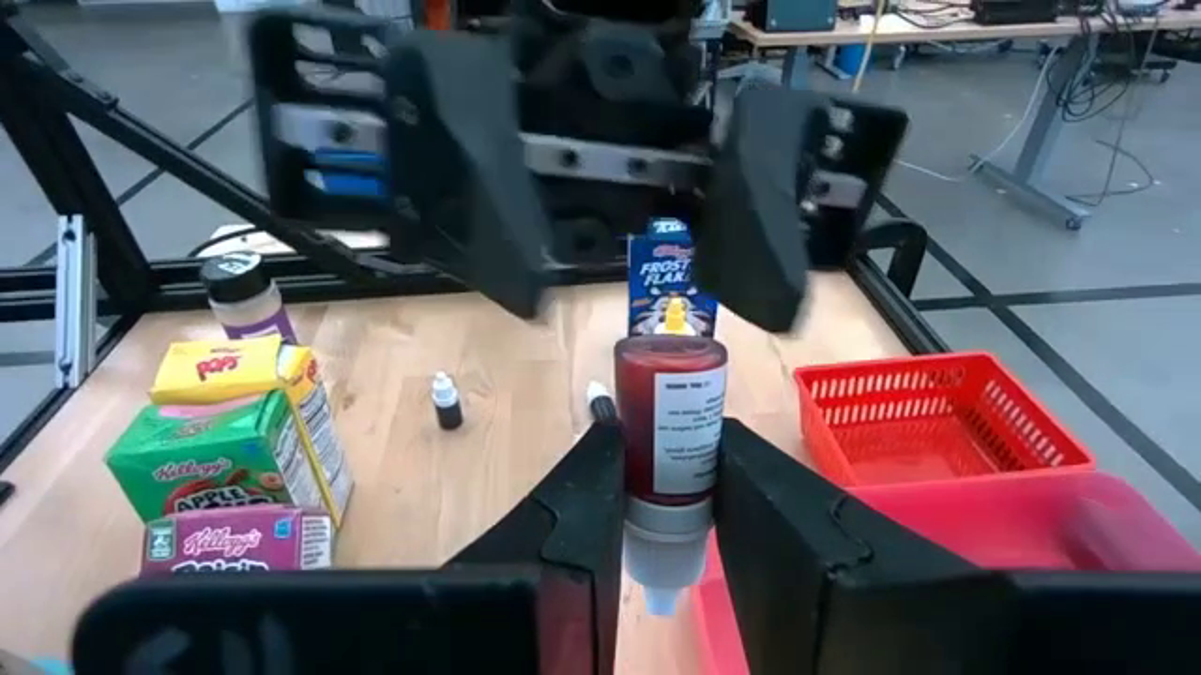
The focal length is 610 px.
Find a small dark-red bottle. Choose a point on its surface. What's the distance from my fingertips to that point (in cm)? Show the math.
Where the fingertips would meet: at (662, 443), depth ≈ 10.9 cm
Small dark-red bottle: at (668, 366), depth ≈ 9.1 cm
Ahead = object depth - fingertip depth = 9.1 - 10.9 = -1.8 cm
Right of the fingertips ≈ -0.1 cm
Down from the fingertips ≈ -1.5 cm
Straight-line distance = √(ahead² + right² + down²) = √((-1.8)² + (-0.1)² + (-1.5)²) = 2.3 cm
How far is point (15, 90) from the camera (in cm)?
47.3
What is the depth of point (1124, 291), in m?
2.079
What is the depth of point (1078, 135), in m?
3.195
